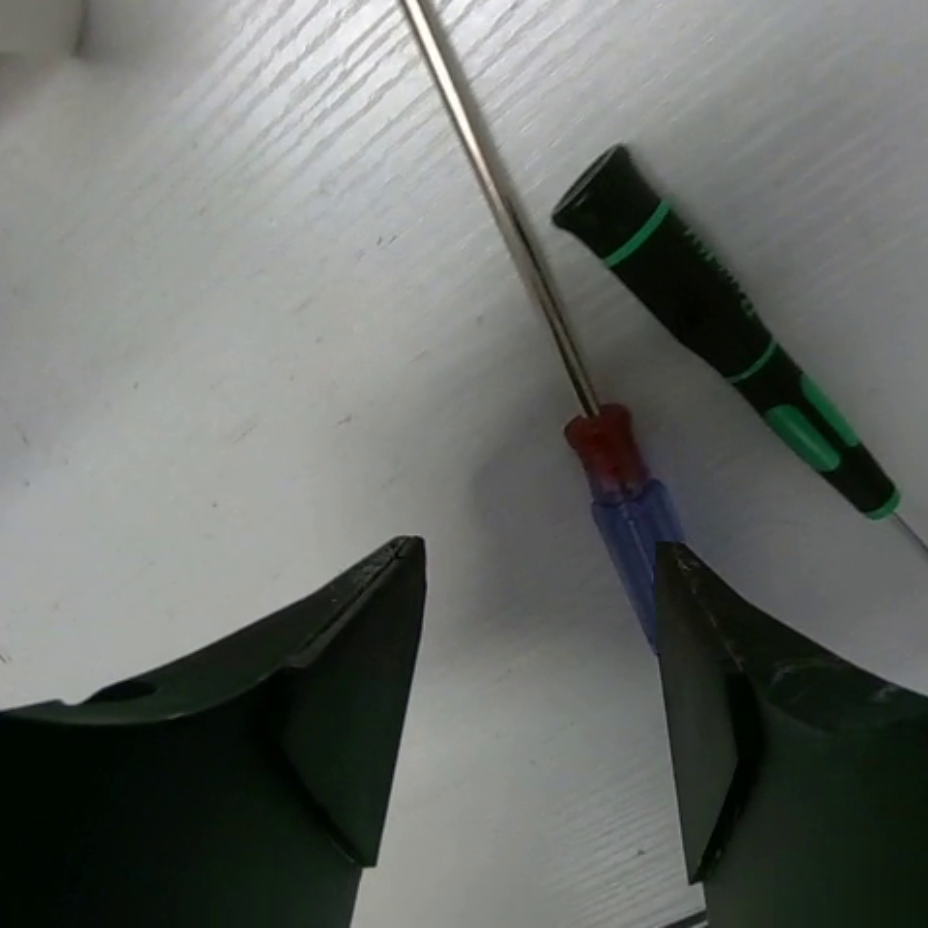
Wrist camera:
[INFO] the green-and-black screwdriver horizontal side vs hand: right
